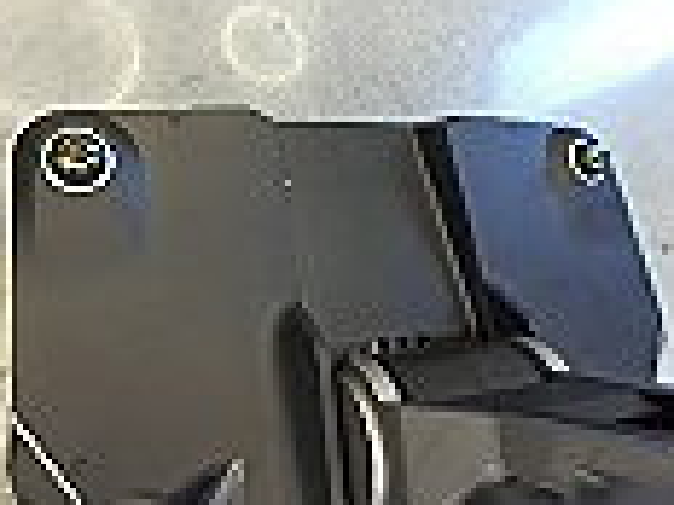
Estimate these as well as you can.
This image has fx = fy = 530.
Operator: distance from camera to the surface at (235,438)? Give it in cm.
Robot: 40.6 centimetres
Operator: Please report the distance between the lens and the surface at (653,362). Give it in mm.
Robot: 585 millimetres
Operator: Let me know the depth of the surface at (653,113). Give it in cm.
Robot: 115.3 centimetres
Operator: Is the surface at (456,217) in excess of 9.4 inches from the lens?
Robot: Yes
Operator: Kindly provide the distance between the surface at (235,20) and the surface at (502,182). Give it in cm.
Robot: 52.0 centimetres
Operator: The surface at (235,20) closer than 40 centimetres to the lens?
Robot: No
